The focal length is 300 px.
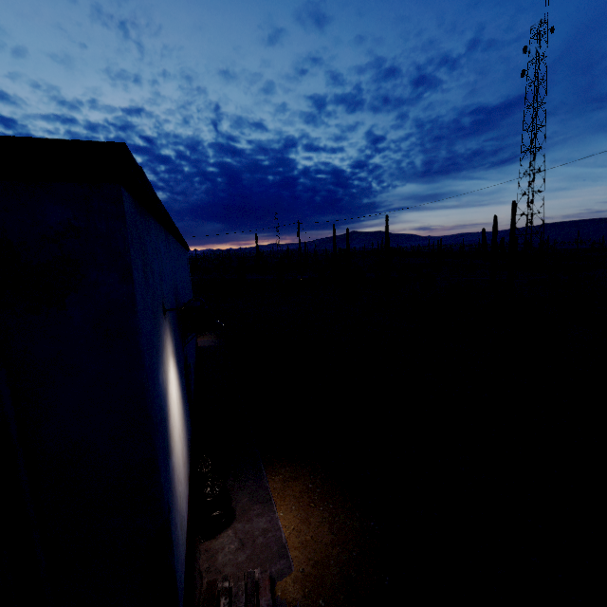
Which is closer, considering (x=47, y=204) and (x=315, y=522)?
(x=47, y=204)

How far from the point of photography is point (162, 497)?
2641mm

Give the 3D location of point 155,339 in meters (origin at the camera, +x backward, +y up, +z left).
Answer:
(-3.07, -0.36, 1.50)

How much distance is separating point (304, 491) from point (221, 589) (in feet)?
6.67

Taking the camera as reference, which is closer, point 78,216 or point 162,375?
point 78,216

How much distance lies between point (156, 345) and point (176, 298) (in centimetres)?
315

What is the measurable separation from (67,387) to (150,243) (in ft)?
5.64

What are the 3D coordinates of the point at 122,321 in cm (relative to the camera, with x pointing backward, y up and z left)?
(-238, -14, 142)

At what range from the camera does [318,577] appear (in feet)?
13.2

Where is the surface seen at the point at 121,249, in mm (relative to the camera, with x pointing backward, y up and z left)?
(-2316, 409, 1386)

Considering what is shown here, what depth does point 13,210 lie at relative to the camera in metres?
2.08

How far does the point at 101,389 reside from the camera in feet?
7.84

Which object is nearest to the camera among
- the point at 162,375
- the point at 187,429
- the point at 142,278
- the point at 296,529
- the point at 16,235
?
the point at 16,235

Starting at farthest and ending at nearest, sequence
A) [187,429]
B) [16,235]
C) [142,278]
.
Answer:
1. [187,429]
2. [142,278]
3. [16,235]

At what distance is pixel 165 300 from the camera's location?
423 centimetres

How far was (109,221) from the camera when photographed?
227cm

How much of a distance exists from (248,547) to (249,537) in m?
0.17

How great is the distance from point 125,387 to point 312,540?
3897mm

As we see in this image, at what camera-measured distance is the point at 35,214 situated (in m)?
2.12

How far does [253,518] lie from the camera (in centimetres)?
499

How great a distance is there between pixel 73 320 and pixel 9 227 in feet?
2.42

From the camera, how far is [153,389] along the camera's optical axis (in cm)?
270

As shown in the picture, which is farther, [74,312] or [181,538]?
[181,538]
